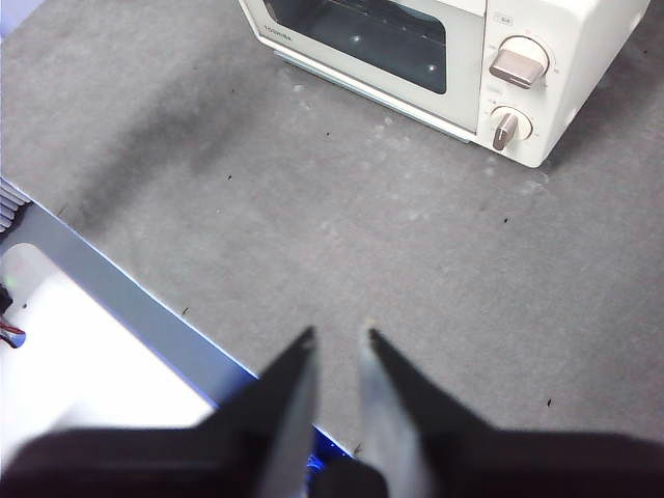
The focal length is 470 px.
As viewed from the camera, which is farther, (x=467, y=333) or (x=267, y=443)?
(x=467, y=333)

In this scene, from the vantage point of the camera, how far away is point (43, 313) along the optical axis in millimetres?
507

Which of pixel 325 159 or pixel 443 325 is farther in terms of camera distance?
pixel 325 159

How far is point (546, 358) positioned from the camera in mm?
394

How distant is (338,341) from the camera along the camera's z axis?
1.429 ft

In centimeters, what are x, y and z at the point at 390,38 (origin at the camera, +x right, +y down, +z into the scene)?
(4.5, -18.8, 42.3)

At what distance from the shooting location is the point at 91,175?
1.887 feet

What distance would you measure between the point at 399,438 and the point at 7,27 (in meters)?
0.922

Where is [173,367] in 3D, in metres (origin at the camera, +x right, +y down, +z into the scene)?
(-0.164, 0.119, 0.463)

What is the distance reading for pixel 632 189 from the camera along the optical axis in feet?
1.426

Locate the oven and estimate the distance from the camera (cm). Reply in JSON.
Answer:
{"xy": [581, 31], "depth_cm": 28.7}

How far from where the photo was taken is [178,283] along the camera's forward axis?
493 millimetres

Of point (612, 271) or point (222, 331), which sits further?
point (222, 331)

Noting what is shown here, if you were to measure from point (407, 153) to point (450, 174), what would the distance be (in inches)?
2.10

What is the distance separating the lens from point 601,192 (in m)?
0.440

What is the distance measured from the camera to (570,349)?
393 mm

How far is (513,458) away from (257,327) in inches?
16.47

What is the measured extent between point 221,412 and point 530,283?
387 millimetres
